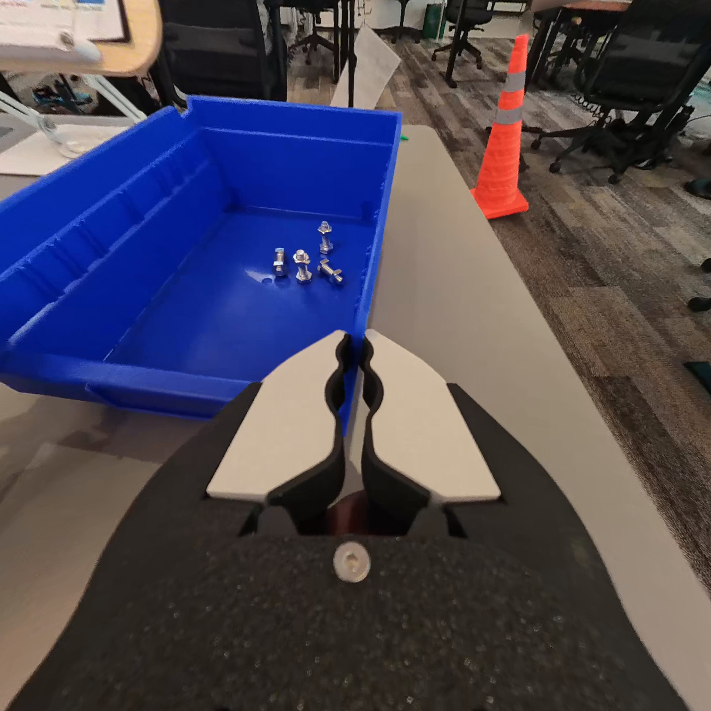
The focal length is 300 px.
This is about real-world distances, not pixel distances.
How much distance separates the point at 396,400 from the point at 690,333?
71.99 inches

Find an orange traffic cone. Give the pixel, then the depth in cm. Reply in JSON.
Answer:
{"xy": [504, 146], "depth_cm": 147.4}

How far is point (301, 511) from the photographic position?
70mm

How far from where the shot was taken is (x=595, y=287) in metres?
1.41

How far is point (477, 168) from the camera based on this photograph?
2102mm

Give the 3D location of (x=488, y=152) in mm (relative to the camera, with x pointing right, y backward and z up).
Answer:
(686, -1534, 1043)

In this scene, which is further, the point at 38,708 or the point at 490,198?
the point at 490,198

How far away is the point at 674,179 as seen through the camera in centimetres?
211.7

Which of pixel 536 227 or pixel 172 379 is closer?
pixel 172 379

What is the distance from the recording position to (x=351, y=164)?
0.31 metres

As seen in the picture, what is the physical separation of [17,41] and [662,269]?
2.23 metres

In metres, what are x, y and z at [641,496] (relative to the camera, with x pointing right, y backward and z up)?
(0.180, -0.188, -0.089)

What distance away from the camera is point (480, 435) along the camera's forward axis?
0.08 metres

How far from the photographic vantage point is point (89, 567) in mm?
156

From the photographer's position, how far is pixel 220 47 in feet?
4.30

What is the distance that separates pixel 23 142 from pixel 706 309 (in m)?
2.21

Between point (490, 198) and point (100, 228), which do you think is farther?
point (490, 198)

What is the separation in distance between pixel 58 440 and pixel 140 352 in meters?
0.07
